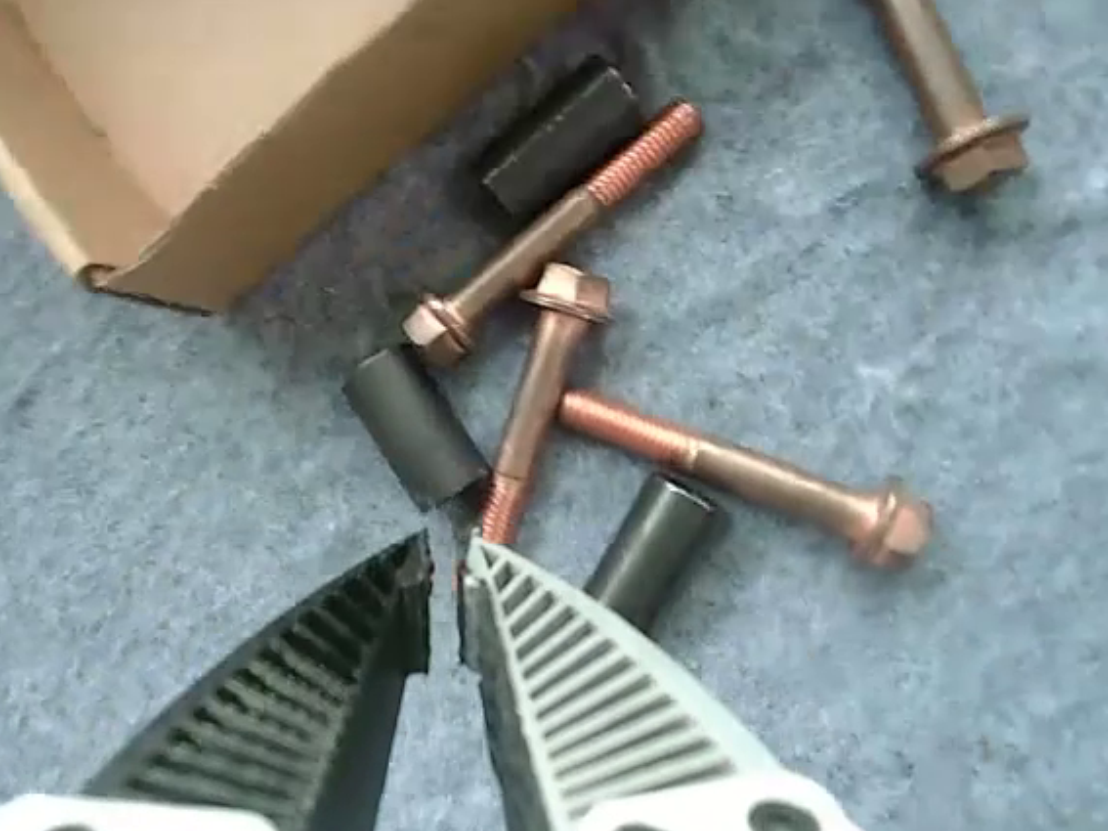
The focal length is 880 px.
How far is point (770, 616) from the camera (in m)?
0.184
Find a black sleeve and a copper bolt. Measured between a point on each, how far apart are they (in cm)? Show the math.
Black sleeve: at (415, 425), depth ≈ 18.5 cm
Copper bolt: at (532, 390), depth ≈ 18.5 cm
Difference across the image ≈ 2.6 cm
Depth difference = 18.5 − 18.5 = 0.0 cm
Distance = √(difference across the image² + depth difference²) = √(2.6² + 0.0²) = 2.6 cm
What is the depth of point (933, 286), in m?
0.178
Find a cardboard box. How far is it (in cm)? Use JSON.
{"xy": [251, 87], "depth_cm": 20.8}
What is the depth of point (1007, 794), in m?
0.176
